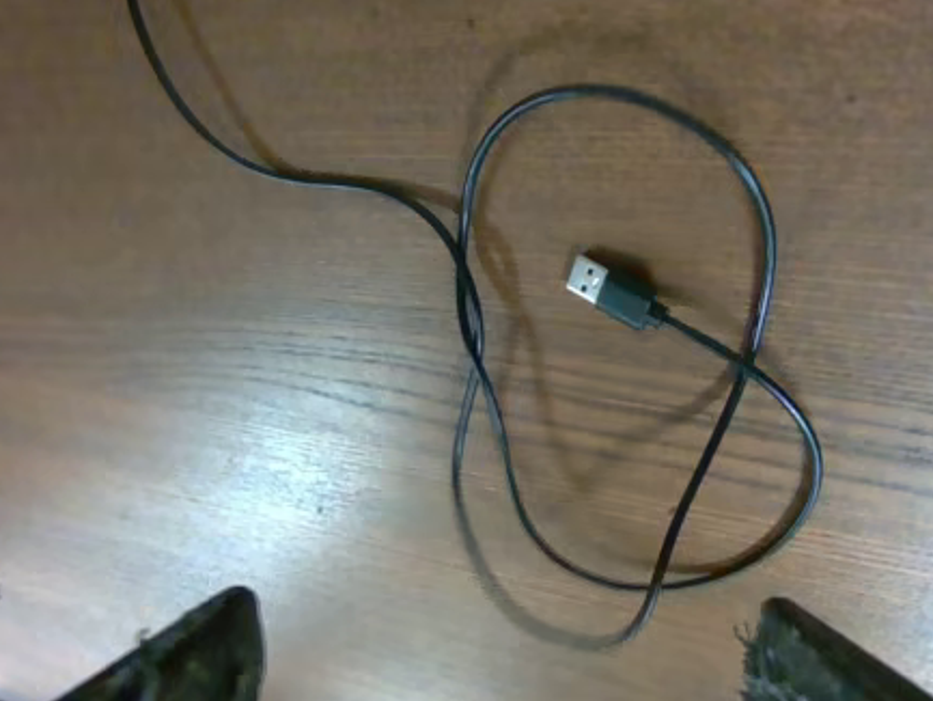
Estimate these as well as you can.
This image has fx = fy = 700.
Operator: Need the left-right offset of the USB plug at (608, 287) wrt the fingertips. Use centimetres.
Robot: Right by 2.9 cm
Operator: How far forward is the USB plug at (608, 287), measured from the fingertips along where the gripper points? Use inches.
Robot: 5.5 in
